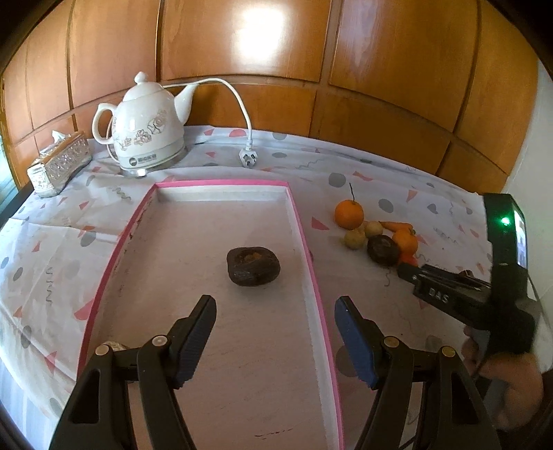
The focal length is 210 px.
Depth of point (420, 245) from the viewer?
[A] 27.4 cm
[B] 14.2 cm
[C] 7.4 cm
[A] 27.4 cm

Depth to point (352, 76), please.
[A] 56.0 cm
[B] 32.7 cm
[B] 32.7 cm

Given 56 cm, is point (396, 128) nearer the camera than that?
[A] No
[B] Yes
[B] Yes

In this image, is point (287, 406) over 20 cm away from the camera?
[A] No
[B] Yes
[A] No

